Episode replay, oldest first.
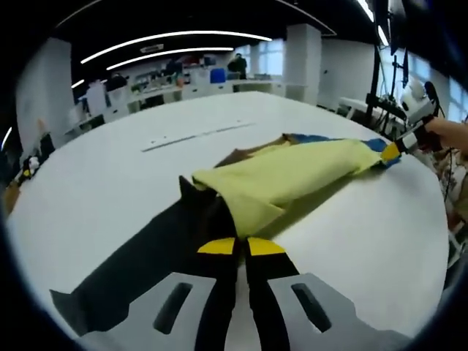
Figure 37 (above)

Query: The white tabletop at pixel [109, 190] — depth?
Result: 183 mm
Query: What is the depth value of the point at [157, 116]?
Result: 517 mm
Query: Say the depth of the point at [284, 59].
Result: 3296 mm
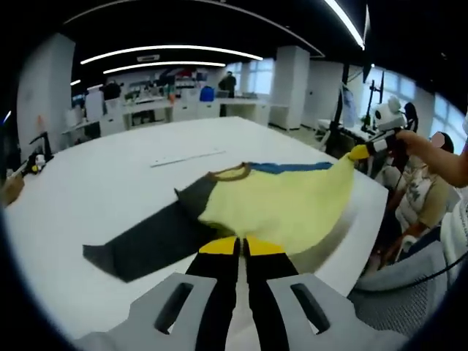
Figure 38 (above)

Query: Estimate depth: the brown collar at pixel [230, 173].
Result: 437 mm
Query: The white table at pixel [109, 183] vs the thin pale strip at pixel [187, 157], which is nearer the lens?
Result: the white table
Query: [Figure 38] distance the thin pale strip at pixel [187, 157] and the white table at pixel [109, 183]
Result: 284 mm
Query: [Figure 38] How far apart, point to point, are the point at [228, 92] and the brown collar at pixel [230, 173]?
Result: 3472 mm
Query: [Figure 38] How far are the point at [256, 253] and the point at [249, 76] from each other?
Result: 5845 mm
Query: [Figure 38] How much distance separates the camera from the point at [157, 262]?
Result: 194 mm
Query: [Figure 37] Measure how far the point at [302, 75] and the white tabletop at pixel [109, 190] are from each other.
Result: 4166 mm
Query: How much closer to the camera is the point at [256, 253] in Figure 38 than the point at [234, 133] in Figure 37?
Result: 255 mm
